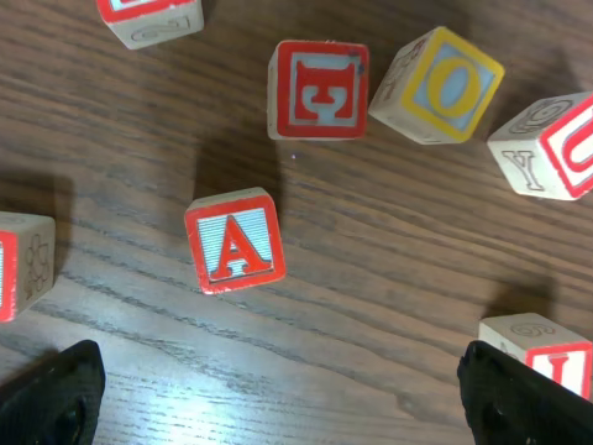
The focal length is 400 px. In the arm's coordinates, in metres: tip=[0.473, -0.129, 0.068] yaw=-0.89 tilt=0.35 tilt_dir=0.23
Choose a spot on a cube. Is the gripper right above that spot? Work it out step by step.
Cube: at (232, 218)
Where the gripper would land: (248, 278)
Offset right in the image ≈ -0.007 m
Offset up in the image ≈ 0.029 m
Image right, in the arm's axes = (cos(yaw), sin(yaw)) = (cos(-0.89), sin(-0.89)) = (0.629, -0.777)
Image up, in the arm's axes = (-sin(yaw), cos(yaw)) = (0.777, 0.629)
Move = offset right × image right + offset up × image up = -0.007 × (0.629, -0.777) + 0.029 × (0.777, 0.629) = (0.018, 0.024) m
New position = tip + move = (0.473, -0.129) + (0.018, 0.024) = (0.491, -0.105) m
Length of the move = √(0.018² + 0.024²) = 0.030 m
Lined up (within 0.02 m)? 0.030 ≥ 0.02, so no
